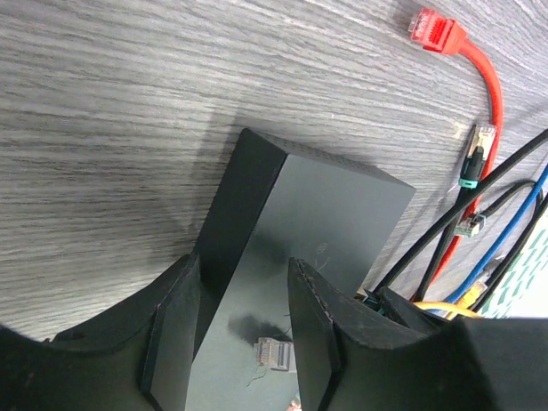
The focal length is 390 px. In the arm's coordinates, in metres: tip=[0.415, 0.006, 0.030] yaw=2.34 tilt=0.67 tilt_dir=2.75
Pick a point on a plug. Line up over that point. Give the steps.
Plug: at (437, 31)
Going straight down, the gripper lands at: (241, 261)
Error right in the picture ≈ 0.108 m
Error up in the picture ≈ 0.070 m
Picture right, in the arm's axes = (cos(yaw), sin(yaw)) = (cos(2.34), sin(2.34)) = (-0.696, 0.718)
Picture up, in the arm's axes = (-sin(yaw), cos(yaw)) = (-0.718, -0.696)
Move = error right × picture right + error up × picture up = 0.108 × (-0.696, 0.718) + 0.070 × (-0.718, -0.696) = (-0.125, 0.029) m
Goal = tip + move = (0.415, 0.006) + (-0.125, 0.029) = (0.290, 0.035) m
Length of the move = √((-0.125)² + 0.029²) = 0.128 m
Already lined up (within 0.02 m)? 0.128 ≥ 0.02, so no
